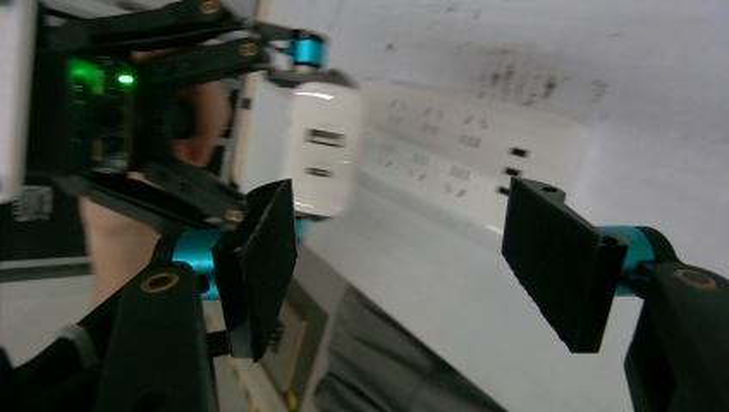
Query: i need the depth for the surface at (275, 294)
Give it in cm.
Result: Roughly 8.5 centimetres
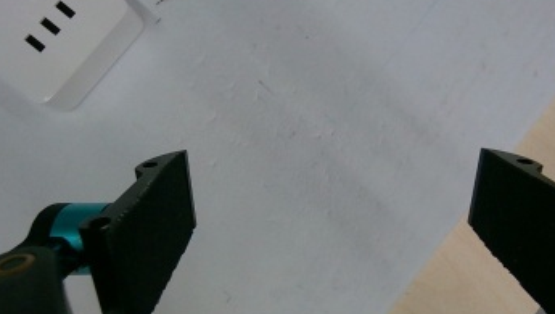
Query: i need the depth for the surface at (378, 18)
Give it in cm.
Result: Roughly 26.6 centimetres
